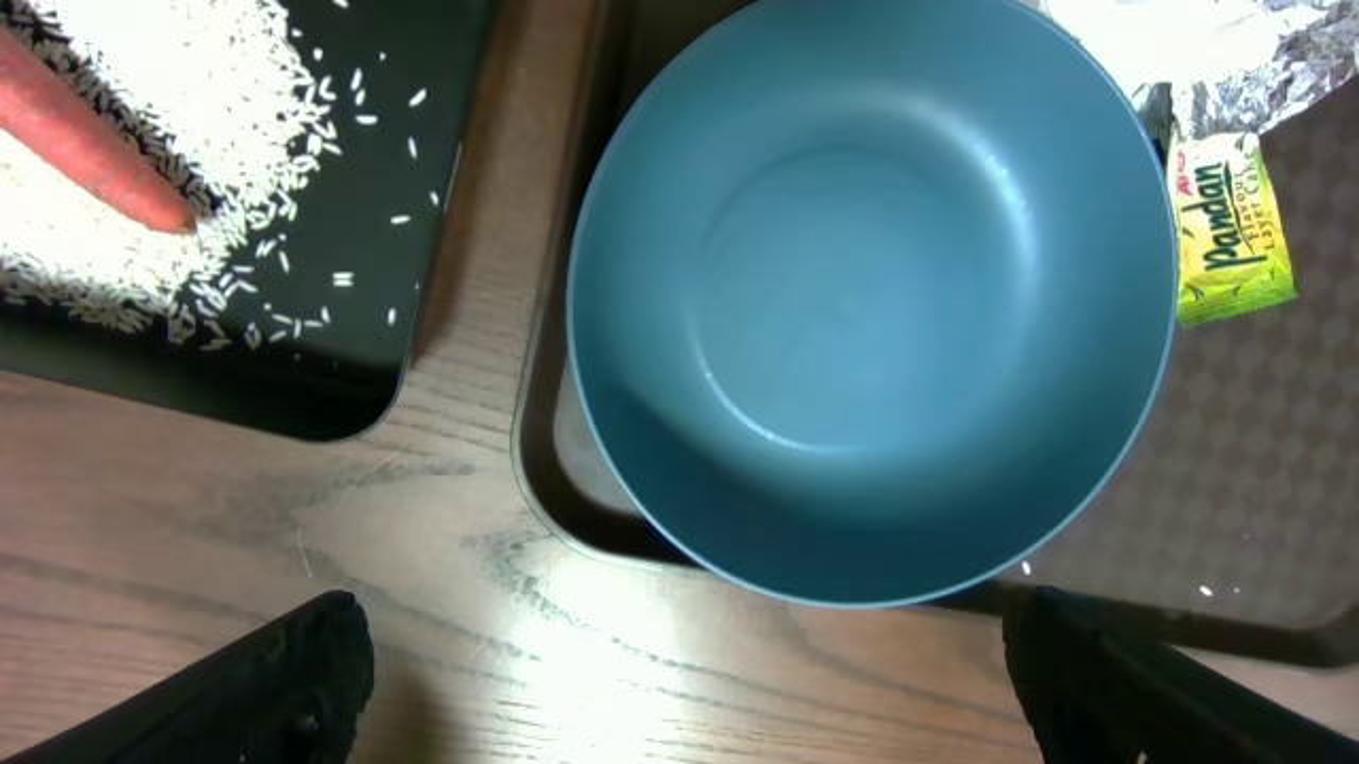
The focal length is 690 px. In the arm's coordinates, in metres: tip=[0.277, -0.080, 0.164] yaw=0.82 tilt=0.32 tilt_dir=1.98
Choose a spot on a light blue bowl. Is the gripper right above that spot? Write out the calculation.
Light blue bowl: pixel (871, 310)
Where the gripper would land: (626, 415)
Offset right in the image ≈ 0.097 m
Offset up in the image ≈ 0.033 m
Image right, in the arm's axes = (cos(yaw), sin(yaw)) = (cos(0.82), sin(0.82)) = (0.682, 0.731)
Image up, in the arm's axes = (-sin(yaw), cos(yaw)) = (-0.731, 0.682)
Move = offset right × image right + offset up × image up = 0.097 × (0.682, 0.731) + 0.033 × (-0.731, 0.682) = (0.042, 0.093) m
New position = tip + move = (0.277, -0.080) + (0.042, 0.093) = (0.319, 0.013) m
Distance to move = √(0.042² + 0.093²) = 0.102 m
Lined up (within 0.02 m)? 0.102 ≥ 0.02, so no
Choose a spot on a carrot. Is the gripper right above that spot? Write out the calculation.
Carrot: pixel (54, 124)
Where the gripper would land: (626, 415)
Offset right in the image ≈ -0.174 m
Offset up in the image ≈ 0.093 m
Image right, in the arm's axes = (cos(yaw), sin(yaw)) = (cos(0.82), sin(0.82)) = (0.682, 0.731)
Image up, in the arm's axes = (-sin(yaw), cos(yaw)) = (-0.731, 0.682)
Move = offset right × image right + offset up × image up = -0.174 × (0.682, 0.731) + 0.093 × (-0.731, 0.682) = (-0.187, -0.064) m
New position = tip + move = (0.277, -0.080) + (-0.187, -0.064) = (0.090, -0.144) m
Distance to move = √((-0.187)² + (-0.064)²) = 0.198 m
Lined up (within 0.02 m)? 0.198 ≥ 0.02, so no
